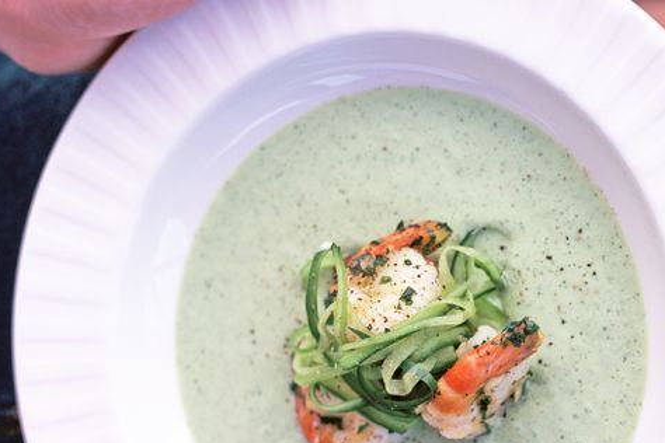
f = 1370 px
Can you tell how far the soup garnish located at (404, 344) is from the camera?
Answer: 411mm
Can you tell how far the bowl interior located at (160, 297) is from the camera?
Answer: 437mm
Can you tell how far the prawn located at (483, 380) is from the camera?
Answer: 397mm
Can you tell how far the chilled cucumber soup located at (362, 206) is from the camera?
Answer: 431mm
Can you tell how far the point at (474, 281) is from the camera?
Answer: 418mm
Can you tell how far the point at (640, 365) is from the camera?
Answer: 414mm
